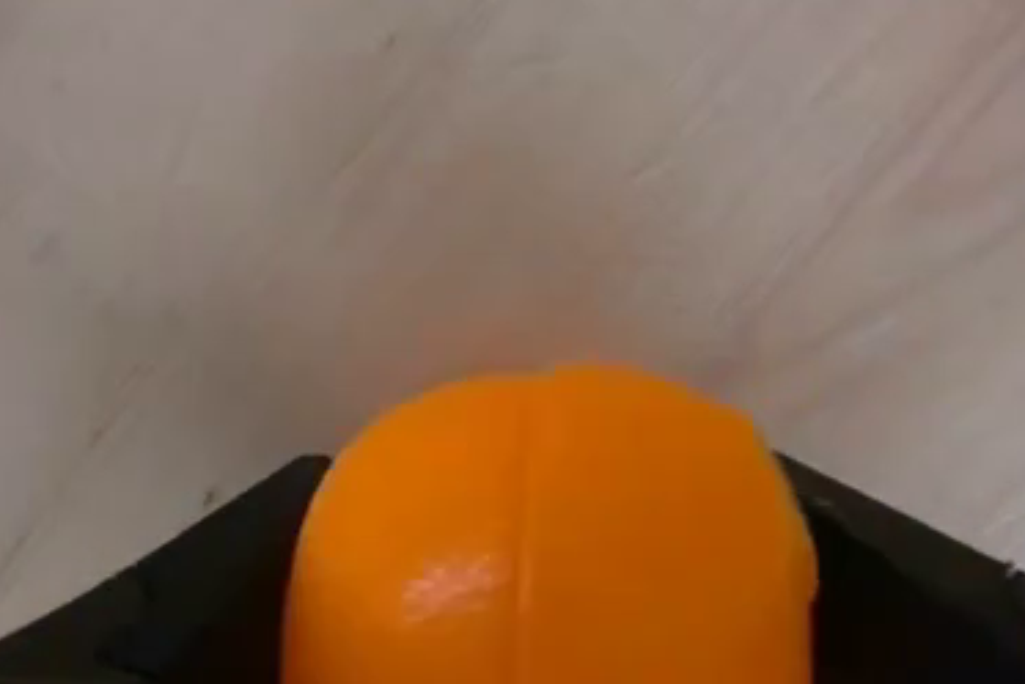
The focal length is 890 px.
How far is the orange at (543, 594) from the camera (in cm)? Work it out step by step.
True size ≈ 4.5 cm
Opposite edges: (289, 594), (812, 594)
Size in the image = 812 - 289 = 523 px
Distance = focal length × true size / size in the image = 890 × 4.5 / 523 = 7.7 cm
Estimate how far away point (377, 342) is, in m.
0.110
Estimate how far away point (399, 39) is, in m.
0.104
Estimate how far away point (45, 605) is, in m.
0.116
